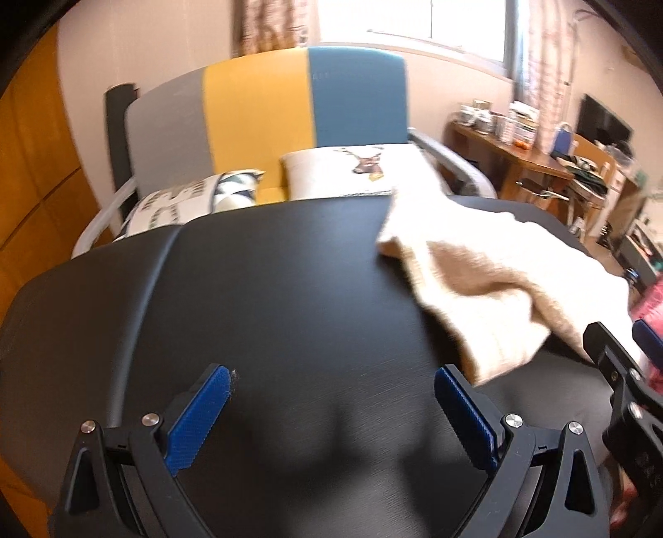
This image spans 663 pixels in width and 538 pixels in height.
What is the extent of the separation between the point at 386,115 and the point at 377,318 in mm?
894

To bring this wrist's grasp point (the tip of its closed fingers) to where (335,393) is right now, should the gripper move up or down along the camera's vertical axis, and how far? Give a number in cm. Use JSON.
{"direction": "down", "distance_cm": 6.4}

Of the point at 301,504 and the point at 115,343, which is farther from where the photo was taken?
the point at 115,343

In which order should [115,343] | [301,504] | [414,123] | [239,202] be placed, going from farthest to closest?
[414,123] → [239,202] → [115,343] → [301,504]

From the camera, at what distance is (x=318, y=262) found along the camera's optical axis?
1.164 feet

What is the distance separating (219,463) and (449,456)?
214 mm

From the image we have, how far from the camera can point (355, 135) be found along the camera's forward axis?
838mm

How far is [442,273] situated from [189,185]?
0.88m

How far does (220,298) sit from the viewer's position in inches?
12.64

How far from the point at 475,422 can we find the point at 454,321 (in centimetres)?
18.3

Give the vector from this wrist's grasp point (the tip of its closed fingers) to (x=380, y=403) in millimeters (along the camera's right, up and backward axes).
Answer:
(48, -73, -93)

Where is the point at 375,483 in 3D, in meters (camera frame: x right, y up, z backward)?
(0.040, -0.167, -0.172)

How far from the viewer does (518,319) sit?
21.5cm

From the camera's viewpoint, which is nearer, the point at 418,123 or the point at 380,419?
the point at 380,419

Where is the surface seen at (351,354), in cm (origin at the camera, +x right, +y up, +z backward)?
(2.3, -6.7, -26.0)

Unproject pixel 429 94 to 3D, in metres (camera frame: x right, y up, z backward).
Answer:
(0.507, 0.992, -0.931)

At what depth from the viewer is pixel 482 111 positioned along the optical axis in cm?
86.2

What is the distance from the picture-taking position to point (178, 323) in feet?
0.97

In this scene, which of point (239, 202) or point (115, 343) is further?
point (239, 202)

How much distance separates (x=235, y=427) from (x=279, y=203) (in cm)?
40.2

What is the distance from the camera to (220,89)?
2.158ft

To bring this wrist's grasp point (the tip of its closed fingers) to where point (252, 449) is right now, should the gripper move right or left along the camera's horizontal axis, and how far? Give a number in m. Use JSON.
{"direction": "left", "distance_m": 0.071}

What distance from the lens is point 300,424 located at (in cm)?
21.3

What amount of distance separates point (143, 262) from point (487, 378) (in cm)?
56.9

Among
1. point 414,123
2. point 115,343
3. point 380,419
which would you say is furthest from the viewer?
point 414,123

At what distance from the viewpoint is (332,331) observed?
281 millimetres

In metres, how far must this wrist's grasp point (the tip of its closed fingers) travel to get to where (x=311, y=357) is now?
0.14
